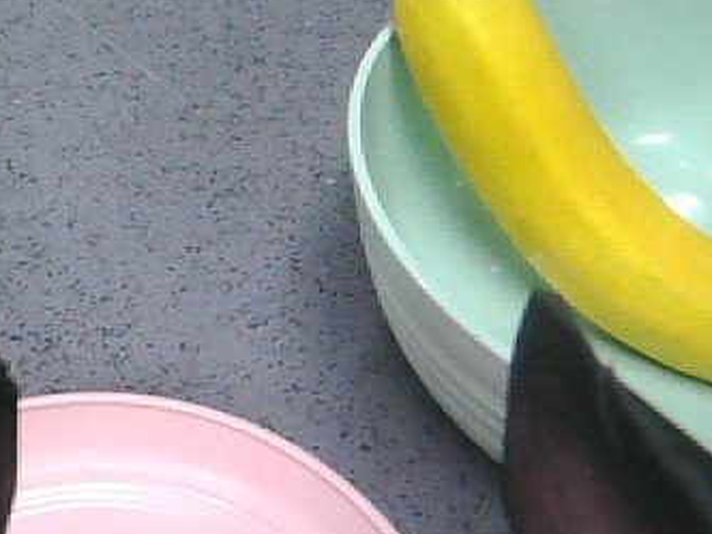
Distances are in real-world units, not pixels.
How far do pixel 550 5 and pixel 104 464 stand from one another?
20.5 cm

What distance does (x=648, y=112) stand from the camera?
0.373 metres

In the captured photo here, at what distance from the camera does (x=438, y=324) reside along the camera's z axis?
0.788 feet

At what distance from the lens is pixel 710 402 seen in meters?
0.332

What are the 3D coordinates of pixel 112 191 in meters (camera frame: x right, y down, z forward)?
(-0.091, -0.028, 0.386)

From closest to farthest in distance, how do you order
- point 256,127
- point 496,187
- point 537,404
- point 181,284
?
point 537,404 < point 496,187 < point 181,284 < point 256,127

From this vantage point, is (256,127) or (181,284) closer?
(181,284)

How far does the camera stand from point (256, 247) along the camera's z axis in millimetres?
373

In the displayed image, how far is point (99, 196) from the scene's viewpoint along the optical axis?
38.4 cm

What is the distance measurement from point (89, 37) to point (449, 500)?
0.844ft

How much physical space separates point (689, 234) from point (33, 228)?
0.219 metres

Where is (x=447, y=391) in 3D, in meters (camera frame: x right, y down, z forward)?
(0.022, 0.031, 0.267)

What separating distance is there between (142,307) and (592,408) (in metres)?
0.266

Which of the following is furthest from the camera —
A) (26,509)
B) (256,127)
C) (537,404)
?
(256,127)

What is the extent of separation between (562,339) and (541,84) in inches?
7.88

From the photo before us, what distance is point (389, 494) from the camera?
313mm

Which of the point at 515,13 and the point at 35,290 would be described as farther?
the point at 35,290

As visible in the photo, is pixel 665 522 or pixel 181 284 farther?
pixel 181 284

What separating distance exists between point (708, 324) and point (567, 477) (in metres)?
0.228

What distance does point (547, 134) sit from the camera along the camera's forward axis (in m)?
0.302

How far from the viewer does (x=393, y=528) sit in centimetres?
27.8

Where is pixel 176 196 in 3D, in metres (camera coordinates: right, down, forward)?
(-0.067, -0.026, 0.387)

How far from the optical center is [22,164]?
391 mm
